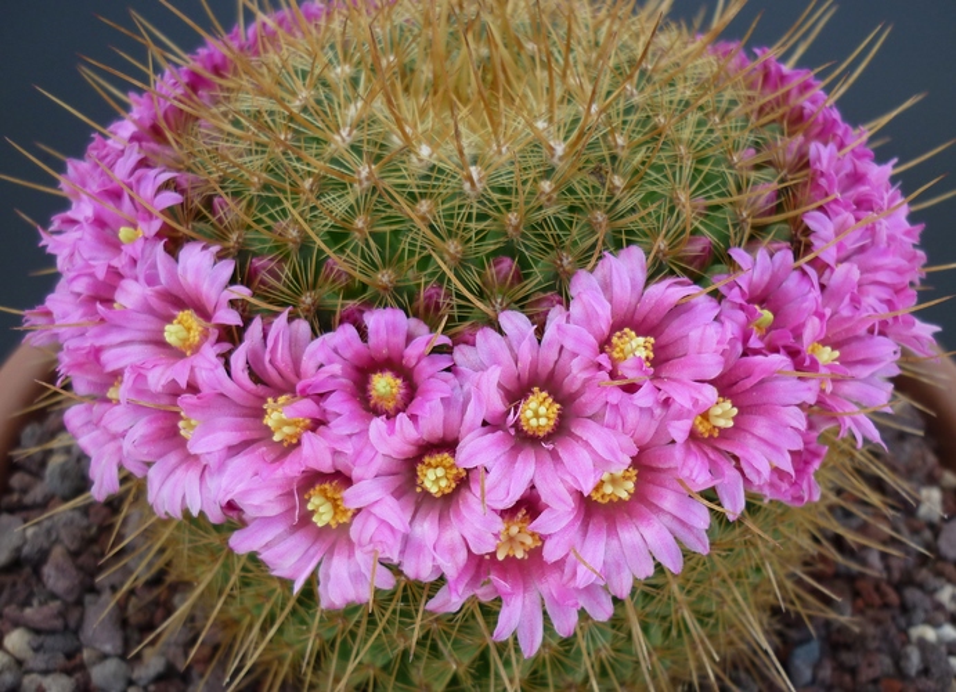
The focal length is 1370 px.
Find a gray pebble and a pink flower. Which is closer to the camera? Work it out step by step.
Gray pebble: at (101, 624), depth: about 16.0 cm
Pink flower: at (536, 415), depth: about 11.7 cm
Depths: 11.7 < 16.0
Answer: pink flower
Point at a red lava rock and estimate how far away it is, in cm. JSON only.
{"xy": [62, 575], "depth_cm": 16.4}
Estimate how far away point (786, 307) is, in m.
0.12
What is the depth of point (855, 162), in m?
0.14
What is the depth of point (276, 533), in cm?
12.0
